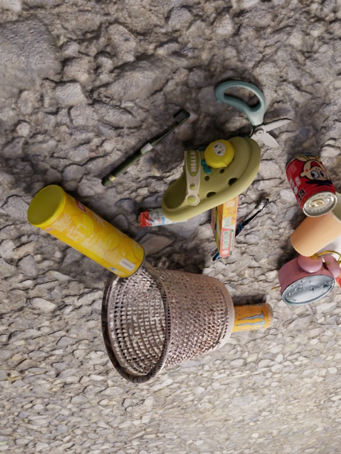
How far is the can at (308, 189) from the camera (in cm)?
98.2
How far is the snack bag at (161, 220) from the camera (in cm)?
100.3
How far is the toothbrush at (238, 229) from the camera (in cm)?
109.4
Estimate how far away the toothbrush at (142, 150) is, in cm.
88.3
